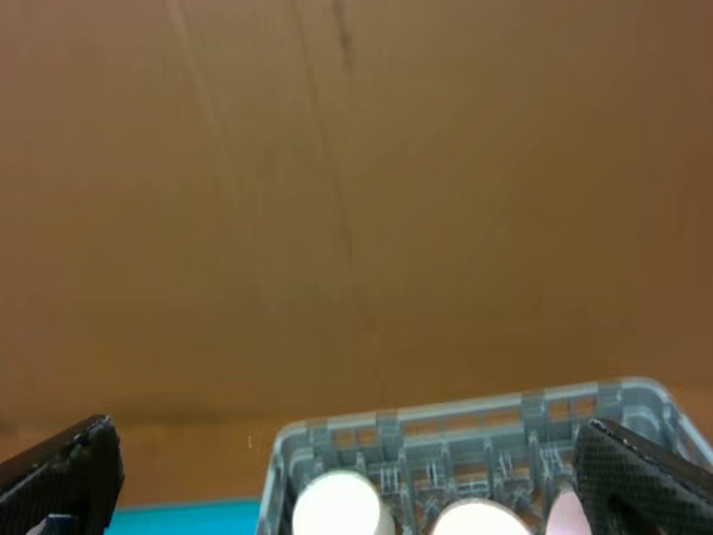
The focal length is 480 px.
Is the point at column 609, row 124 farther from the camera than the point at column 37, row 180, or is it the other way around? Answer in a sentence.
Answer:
The point at column 37, row 180 lies farther out.
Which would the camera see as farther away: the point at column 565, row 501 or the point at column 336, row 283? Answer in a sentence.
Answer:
The point at column 336, row 283 is more distant.
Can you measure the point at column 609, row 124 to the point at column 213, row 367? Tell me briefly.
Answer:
roughly 0.690 m
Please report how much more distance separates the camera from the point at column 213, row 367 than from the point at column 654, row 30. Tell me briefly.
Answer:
0.298 m behind.
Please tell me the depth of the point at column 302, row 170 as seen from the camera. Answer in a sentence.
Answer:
Its depth is about 0.644 m.
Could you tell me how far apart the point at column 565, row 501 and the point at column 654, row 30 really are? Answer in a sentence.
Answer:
I get 0.496 m.
